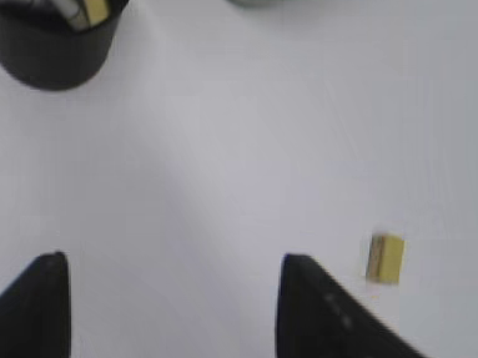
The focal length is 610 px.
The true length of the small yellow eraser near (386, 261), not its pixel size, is 3 centimetres.
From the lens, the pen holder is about 34 centimetres away.
